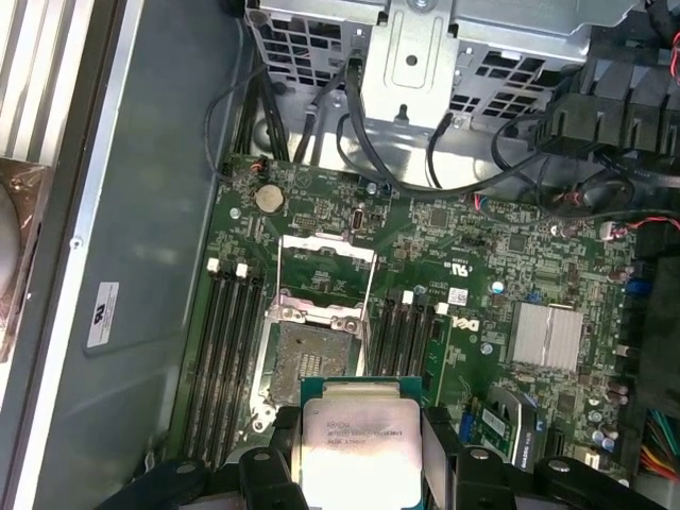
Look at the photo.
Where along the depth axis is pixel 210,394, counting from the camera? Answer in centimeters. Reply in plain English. Pixel 210,394 appears at a camera distance of 29.6 centimeters.
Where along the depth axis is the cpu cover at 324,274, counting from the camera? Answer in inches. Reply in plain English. In this image, the depth of the cpu cover at 324,274 is roughly 11.9 inches.
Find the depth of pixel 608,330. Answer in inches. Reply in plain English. Pixel 608,330 appears at a camera distance of 11.7 inches.
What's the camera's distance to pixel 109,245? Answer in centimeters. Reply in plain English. From where the picture was taken, pixel 109,245 is about 18.6 centimeters away.
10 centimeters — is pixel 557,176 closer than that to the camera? no
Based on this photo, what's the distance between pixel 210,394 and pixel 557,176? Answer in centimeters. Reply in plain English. Pixel 557,176 lies at a distance from pixel 210,394 of about 29.7 centimeters.
